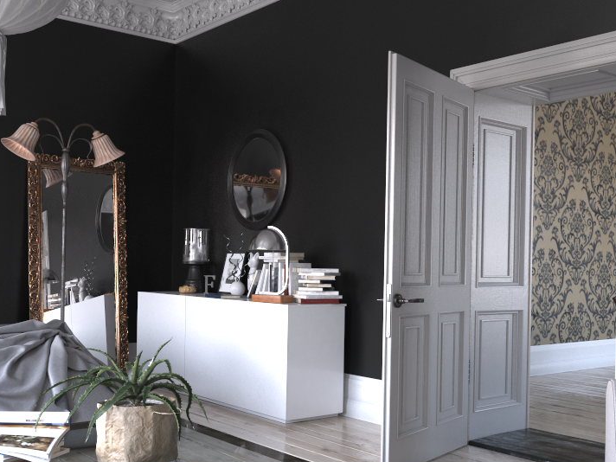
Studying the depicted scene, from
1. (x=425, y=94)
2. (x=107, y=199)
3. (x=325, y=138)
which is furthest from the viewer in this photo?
(x=107, y=199)

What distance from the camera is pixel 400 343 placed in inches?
171

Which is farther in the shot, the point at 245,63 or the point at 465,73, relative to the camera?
the point at 245,63

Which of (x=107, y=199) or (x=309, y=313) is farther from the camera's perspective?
(x=107, y=199)

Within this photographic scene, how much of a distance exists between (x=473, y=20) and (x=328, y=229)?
199 cm

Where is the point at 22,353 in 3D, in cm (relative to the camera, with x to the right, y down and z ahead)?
(-171, 73, 456)

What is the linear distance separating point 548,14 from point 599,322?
558 cm

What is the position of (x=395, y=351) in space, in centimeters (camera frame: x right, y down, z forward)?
(49, 68, 427)

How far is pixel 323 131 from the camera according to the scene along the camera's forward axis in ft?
20.9

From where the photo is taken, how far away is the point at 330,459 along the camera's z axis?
15.1 feet

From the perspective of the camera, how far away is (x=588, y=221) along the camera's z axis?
361 inches

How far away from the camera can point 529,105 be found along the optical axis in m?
5.59

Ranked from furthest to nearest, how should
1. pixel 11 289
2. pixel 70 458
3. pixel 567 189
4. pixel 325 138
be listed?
1. pixel 567 189
2. pixel 11 289
3. pixel 325 138
4. pixel 70 458

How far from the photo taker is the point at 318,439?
511 centimetres

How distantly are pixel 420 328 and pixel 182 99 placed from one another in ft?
15.2

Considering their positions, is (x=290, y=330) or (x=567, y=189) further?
(x=567, y=189)

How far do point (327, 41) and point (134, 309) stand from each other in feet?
11.4

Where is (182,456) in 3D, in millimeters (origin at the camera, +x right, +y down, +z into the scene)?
(-401, 718, 2417)

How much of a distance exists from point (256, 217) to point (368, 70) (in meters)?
1.79

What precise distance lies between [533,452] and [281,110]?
11.8 feet

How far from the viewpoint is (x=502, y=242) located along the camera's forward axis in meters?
5.44

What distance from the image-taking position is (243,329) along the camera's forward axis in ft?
19.7

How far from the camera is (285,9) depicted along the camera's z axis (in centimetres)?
684
